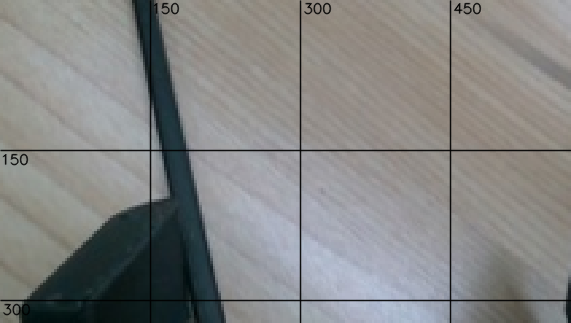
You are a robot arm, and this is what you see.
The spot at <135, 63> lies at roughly 125 millimetres from the camera.
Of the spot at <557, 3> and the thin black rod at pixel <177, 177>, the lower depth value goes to the thin black rod at pixel <177, 177>.
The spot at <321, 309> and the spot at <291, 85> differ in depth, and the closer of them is the spot at <321, 309>.
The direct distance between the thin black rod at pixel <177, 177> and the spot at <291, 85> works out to 33 millimetres.
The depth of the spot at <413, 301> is 105 millimetres.
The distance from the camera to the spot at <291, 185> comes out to 114 millimetres.
